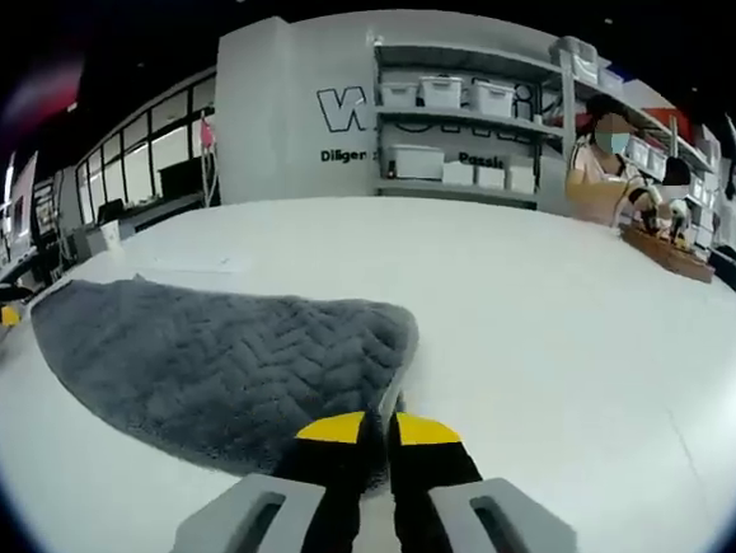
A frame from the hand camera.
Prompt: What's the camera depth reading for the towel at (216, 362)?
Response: 15.6 centimetres

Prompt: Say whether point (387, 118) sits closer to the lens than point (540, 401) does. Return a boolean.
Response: false

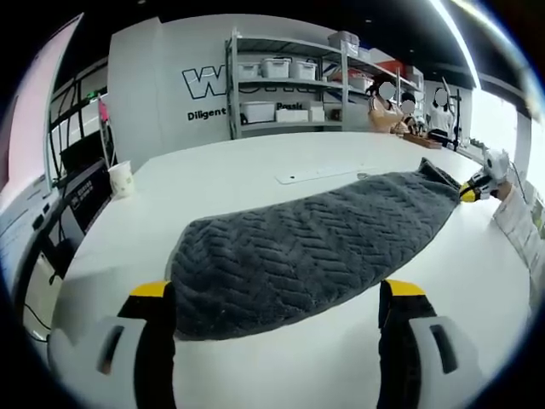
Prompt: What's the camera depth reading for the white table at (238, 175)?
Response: 41.8 centimetres

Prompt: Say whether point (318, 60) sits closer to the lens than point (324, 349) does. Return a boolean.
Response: false

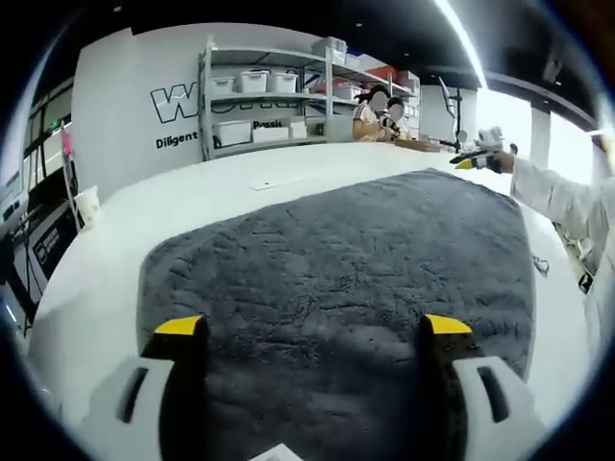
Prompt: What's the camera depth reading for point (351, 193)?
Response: 31.9 centimetres

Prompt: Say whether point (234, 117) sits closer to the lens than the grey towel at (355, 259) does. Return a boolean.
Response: false

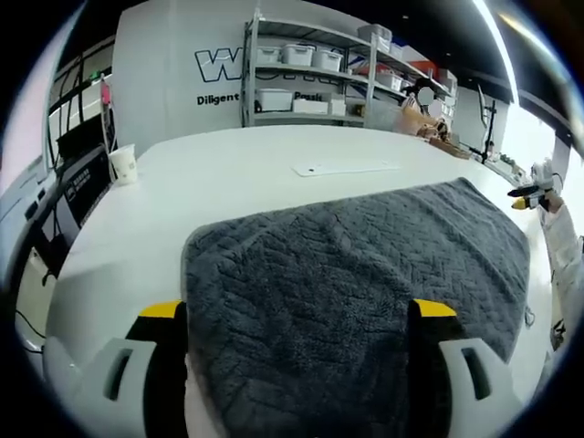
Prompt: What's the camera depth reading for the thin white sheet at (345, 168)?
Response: 40.5 centimetres

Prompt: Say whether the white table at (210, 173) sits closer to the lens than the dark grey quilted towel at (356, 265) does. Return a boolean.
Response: false

